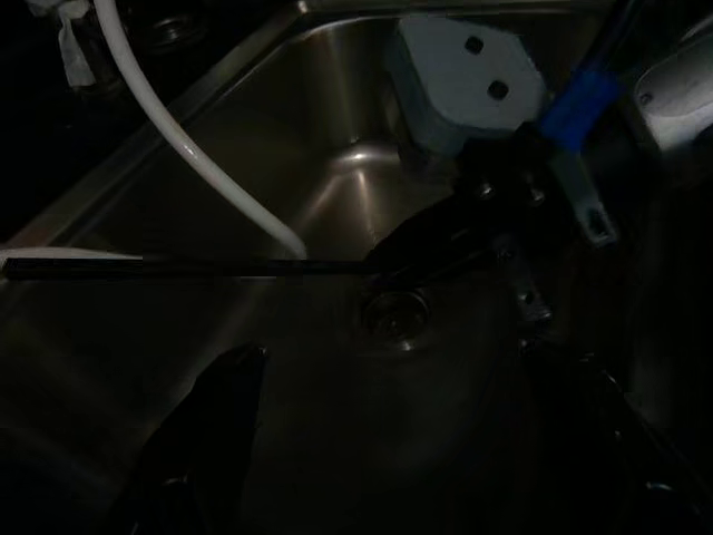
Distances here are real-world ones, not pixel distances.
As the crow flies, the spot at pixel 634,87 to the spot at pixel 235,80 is 347 mm.
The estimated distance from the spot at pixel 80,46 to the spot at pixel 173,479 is 370 mm.
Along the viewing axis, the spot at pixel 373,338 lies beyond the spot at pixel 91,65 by 112 mm.
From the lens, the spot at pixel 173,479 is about 67 mm away.
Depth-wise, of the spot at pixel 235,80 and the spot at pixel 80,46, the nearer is the spot at pixel 80,46.
